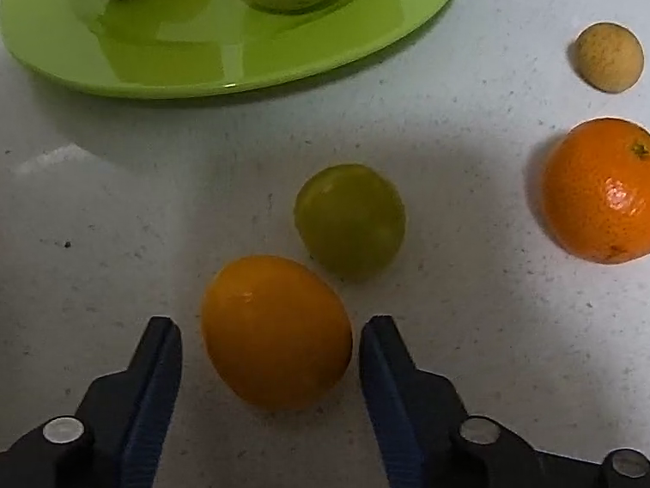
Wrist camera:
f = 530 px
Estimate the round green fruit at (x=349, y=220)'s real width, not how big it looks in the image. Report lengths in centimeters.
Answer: about 2.8 cm
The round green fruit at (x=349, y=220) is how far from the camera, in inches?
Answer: about 5.1 in
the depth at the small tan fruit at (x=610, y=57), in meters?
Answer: about 0.160 m
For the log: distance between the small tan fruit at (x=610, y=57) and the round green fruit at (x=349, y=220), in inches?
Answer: about 4.8 in
